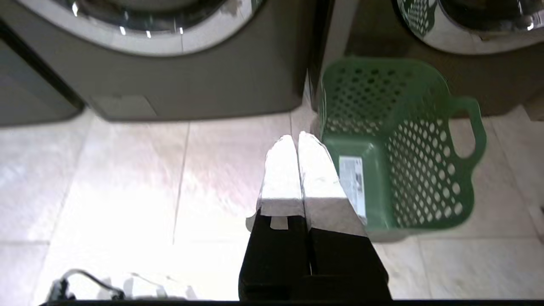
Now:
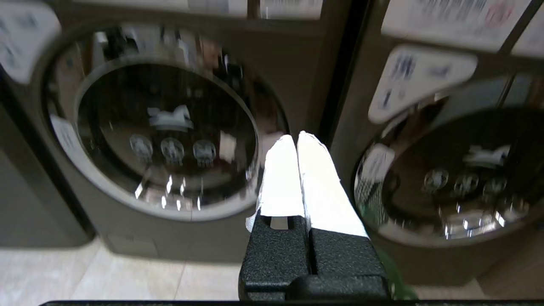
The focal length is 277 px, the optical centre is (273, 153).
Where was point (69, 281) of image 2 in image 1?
[71, 151]
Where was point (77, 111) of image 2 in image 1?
out of view
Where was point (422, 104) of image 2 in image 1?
out of view
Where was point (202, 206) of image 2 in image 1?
[187, 30]
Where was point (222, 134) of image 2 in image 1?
out of view
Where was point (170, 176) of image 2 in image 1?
out of view
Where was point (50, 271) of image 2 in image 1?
[47, 145]
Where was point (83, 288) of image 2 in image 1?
[87, 156]
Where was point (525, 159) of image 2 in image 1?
out of view
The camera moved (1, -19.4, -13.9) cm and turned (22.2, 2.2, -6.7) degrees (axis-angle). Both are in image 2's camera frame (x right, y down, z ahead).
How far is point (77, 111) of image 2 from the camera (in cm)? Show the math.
Same point in image 1: out of view, so can't triangulate
Depth ≈ 58.1 cm
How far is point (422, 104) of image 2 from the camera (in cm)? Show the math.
Same point in image 1: out of view, so can't triangulate
Depth ≈ 51.9 cm
